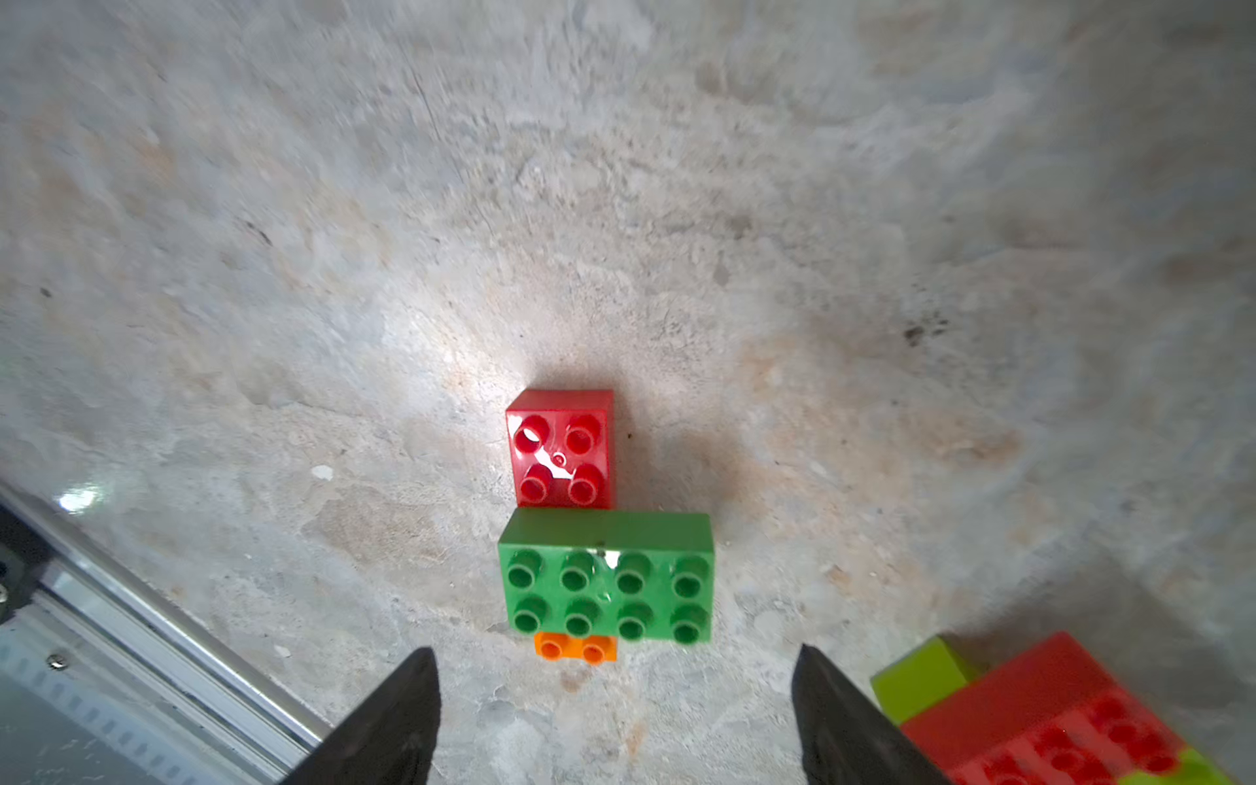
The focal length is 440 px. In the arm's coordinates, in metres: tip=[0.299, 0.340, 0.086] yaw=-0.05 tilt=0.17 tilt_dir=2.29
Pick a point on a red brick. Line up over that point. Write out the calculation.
Red brick: at (560, 447)
Where the gripper would land: (627, 562)
Gap right in the image: about -0.023 m
Gap up in the image: about 0.025 m
Image right, in the arm's axes = (cos(yaw), sin(yaw)) = (cos(-0.05), sin(-0.05)) = (0.999, -0.050)
Image up, in the arm's axes = (-sin(yaw), cos(yaw)) = (0.050, 0.999)
Move = gap right * image right + gap up * image up = -0.023 * (0.999, -0.050) + 0.025 * (0.050, 0.999) = (-0.022, 0.026) m
New position = tip + move = (0.299, 0.340) + (-0.022, 0.026) = (0.277, 0.366) m
Distance to move = sqrt((-0.022)^2 + 0.026^2) = 0.034 m
Lined up before moving (within 0.02 m)? 0.034 >= 0.02, so no
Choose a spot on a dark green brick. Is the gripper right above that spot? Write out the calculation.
Dark green brick: at (604, 579)
Where the gripper would land: (627, 562)
Gap right in the image: about -0.007 m
Gap up in the image: about -0.005 m
Image right, in the arm's axes = (cos(yaw), sin(yaw)) = (cos(-0.05), sin(-0.05)) = (0.999, -0.050)
Image up, in the arm's axes = (-sin(yaw), cos(yaw)) = (0.050, 0.999)
Move = gap right * image right + gap up * image up = -0.007 * (0.999, -0.050) + (-0.005) * (0.050, 0.999) = (-0.007, -0.005) m
New position = tip + move = (0.299, 0.340) + (-0.007, -0.005) = (0.292, 0.335) m
Distance to move = sqrt((-0.007)^2 + (-0.005)^2) = 0.009 m
Lined up (within 0.02 m)? 0.009 < 0.02, so yes
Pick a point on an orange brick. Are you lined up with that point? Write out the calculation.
Orange brick: at (575, 648)
Where the gripper would land: (627, 562)
Gap right in the image: about -0.017 m
Gap up in the image: about -0.039 m
Image right, in the arm's axes = (cos(yaw), sin(yaw)) = (cos(-0.05), sin(-0.05)) = (0.999, -0.050)
Image up, in the arm's axes = (-sin(yaw), cos(yaw)) = (0.050, 0.999)
Move = gap right * image right + gap up * image up = -0.017 * (0.999, -0.050) + (-0.039) * (0.050, 0.999) = (-0.019, -0.038) m
New position = tip + move = (0.299, 0.340) + (-0.019, -0.038) = (0.280, 0.302) m
Distance to move = sqrt((-0.019)^2 + (-0.038)^2) = 0.042 m
Lined up (within 0.02 m)? 0.042 >= 0.02, so no
